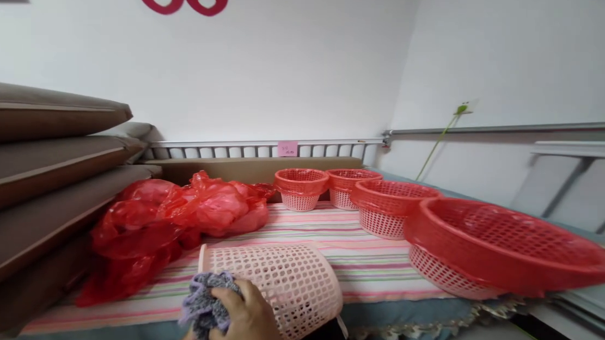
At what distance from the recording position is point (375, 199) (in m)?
0.724

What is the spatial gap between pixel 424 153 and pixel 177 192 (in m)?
1.688

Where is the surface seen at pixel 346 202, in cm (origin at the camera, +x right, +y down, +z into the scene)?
(25.3, 25.6, 104.9)

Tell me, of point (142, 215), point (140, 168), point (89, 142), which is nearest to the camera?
point (142, 215)

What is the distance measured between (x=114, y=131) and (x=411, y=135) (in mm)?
1971

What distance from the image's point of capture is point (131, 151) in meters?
0.655

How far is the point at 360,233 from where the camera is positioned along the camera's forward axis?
799 mm

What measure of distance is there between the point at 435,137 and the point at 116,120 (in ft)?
6.329

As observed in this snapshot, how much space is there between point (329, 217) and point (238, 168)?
0.772 meters

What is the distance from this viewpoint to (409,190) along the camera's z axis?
2.948 ft

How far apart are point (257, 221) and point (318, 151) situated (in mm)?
840

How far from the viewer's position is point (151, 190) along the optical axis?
0.509 meters

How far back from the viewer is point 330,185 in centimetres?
102.7

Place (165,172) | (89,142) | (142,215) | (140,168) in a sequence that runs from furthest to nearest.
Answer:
(165,172)
(140,168)
(89,142)
(142,215)

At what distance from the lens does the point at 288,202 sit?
98.0 cm

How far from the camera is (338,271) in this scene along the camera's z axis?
550 millimetres

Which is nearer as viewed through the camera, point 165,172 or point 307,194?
point 307,194

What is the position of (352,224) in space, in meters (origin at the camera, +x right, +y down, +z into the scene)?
(0.241, 0.361, 0.882)

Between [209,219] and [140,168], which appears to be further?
[140,168]

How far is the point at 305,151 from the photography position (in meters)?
1.313

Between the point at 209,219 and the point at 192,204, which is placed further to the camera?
the point at 209,219

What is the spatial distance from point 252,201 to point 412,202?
63.9 cm

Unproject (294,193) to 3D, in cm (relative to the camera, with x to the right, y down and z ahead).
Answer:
(-4.3, 16.4, 90.1)
